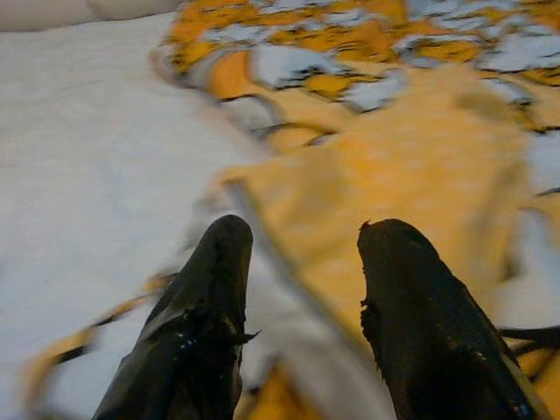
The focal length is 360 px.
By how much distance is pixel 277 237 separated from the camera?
0.680 feet

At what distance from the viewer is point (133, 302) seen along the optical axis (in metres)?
0.244

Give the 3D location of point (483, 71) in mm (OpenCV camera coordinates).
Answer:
(302, -198, 524)

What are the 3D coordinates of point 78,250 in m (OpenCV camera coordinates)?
(-0.186, 0.042, 0.329)

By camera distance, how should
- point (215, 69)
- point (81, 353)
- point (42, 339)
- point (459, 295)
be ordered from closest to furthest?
point (459, 295) < point (81, 353) < point (42, 339) < point (215, 69)

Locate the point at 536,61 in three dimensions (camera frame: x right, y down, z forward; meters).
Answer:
(0.387, -0.216, 0.534)

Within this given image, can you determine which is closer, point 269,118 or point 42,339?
point 42,339

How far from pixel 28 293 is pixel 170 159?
0.672 feet

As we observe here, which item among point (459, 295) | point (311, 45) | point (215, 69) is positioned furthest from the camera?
point (311, 45)

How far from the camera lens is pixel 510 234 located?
0.229 metres

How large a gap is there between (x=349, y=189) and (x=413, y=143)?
0.069m

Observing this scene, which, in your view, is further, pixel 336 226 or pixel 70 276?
pixel 70 276

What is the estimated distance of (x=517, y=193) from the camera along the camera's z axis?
244mm

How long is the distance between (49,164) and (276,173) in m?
0.366

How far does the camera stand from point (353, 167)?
0.917 feet

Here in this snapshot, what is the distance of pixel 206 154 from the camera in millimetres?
436

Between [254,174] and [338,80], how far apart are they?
278 millimetres

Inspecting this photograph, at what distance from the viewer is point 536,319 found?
0.654 ft

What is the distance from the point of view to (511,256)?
0.223 m

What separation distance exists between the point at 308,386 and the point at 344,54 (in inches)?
21.99

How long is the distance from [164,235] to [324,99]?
22.9 cm

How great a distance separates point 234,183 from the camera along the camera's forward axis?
0.228 meters

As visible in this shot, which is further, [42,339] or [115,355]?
[42,339]
